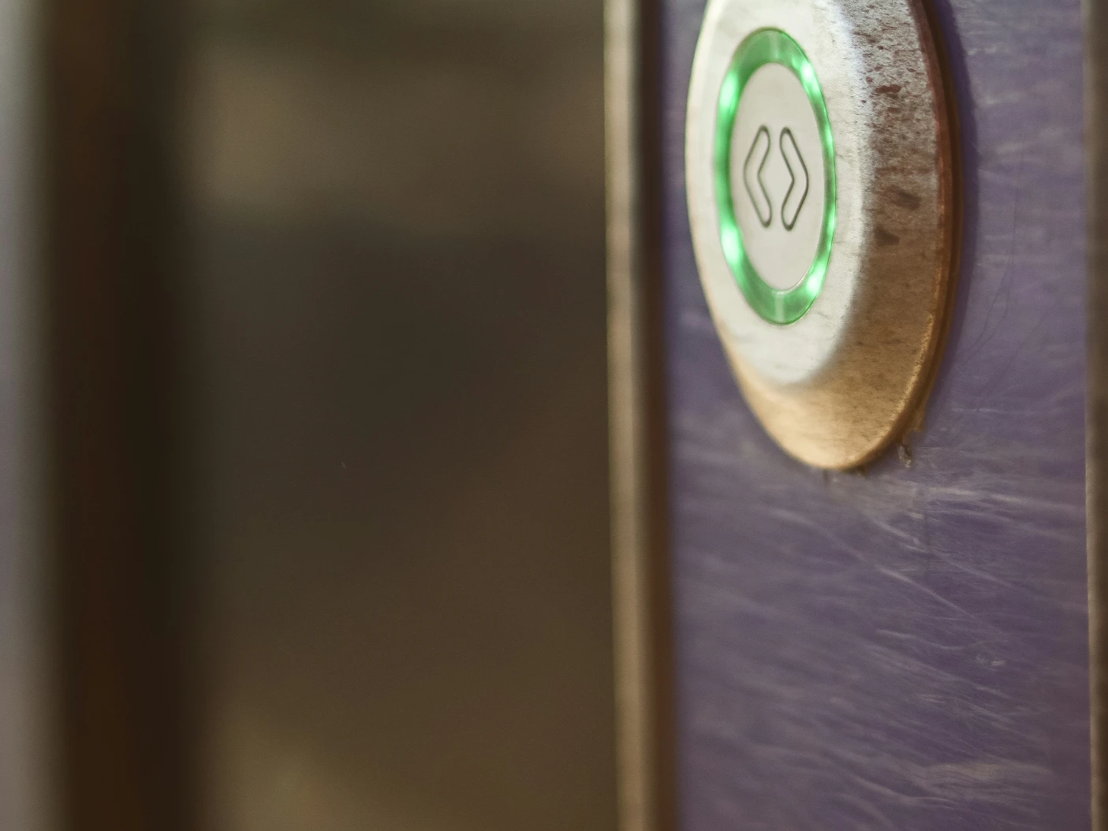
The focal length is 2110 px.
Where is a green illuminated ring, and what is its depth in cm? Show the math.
Position in the image: (723, 140)
Edge pixels: (764, 32), (778, 326)
Apparent size = √((778 - 764)² + (326 - 32)²) = 294 px
True size ≈ 4.1 cm
Distance from the camera = focal length · true size / apparent size = 2110 · 4.1 / 294 = 29.4 cm
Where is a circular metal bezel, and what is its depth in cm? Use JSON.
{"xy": [870, 157], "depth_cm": 27.6}
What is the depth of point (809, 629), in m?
0.30
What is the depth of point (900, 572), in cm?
28.1
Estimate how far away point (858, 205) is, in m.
0.28
